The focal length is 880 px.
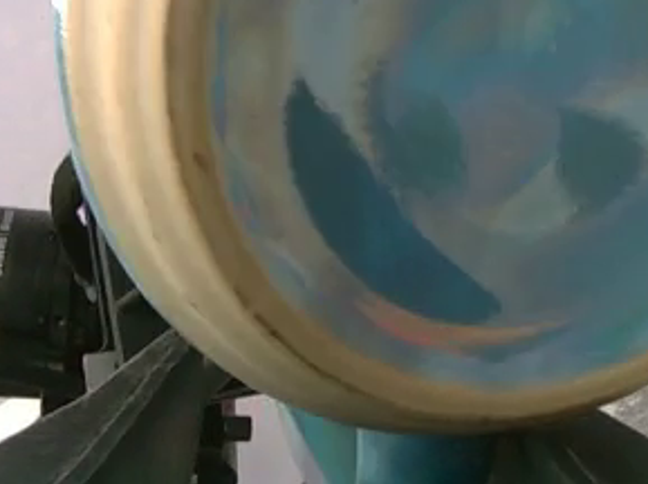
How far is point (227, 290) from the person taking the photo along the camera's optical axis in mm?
77

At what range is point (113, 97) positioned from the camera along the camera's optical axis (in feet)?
0.228

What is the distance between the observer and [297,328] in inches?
3.17

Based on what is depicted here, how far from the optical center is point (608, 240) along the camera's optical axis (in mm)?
94

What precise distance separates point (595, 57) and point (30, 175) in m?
0.684

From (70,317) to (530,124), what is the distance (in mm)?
227

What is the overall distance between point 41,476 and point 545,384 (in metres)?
0.052

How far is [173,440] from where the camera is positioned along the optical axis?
4.92 inches

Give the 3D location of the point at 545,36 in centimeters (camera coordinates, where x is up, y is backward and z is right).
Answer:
(2.0, -8.5, 2.2)

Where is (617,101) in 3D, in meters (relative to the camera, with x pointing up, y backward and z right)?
(0.014, -0.089, 0.030)

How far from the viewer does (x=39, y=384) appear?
1.012 feet

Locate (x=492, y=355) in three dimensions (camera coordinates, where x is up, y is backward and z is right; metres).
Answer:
(-0.012, -0.091, 0.017)

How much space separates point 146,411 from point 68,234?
0.196 meters

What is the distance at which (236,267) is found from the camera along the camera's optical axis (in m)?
0.076

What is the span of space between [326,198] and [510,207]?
0.070ft

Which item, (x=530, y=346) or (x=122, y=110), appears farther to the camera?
(x=530, y=346)

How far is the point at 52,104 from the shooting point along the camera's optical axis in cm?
69.8

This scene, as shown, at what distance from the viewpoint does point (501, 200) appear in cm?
8.9

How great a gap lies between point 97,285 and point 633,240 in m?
0.221
